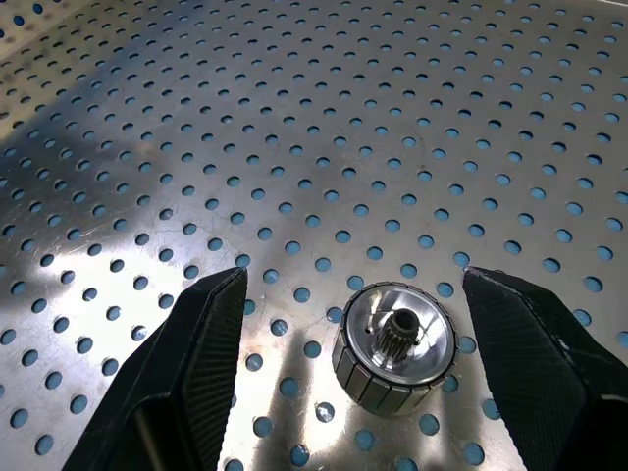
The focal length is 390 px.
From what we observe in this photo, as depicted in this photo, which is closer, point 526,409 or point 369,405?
point 526,409

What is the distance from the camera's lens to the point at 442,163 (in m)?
0.177

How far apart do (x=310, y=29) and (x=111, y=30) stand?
0.455 feet

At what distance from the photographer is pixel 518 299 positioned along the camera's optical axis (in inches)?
3.04

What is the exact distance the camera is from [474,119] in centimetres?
18.8

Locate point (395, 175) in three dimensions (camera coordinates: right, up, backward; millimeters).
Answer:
(40, 29, -176)

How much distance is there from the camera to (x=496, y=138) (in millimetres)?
180

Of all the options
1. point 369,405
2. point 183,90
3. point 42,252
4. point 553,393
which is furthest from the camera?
point 183,90

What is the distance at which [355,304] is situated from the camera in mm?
120

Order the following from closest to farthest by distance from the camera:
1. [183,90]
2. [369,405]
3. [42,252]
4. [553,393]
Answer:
[553,393]
[369,405]
[42,252]
[183,90]

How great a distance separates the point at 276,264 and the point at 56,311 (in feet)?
0.300

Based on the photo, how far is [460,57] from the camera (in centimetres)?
21.1

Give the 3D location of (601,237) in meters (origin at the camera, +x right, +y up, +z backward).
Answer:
(0.116, 0.000, -0.151)

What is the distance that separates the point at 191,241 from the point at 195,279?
0.72 inches

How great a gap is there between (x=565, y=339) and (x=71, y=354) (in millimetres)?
159

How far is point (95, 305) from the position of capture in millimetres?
157

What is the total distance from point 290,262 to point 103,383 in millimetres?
82

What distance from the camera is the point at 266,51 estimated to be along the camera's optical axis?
23.2cm

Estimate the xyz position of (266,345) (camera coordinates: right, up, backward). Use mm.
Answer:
(-15, -40, -143)

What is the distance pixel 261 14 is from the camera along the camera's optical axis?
25.3cm

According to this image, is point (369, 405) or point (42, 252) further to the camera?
point (42, 252)

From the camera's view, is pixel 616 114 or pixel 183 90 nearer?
pixel 616 114
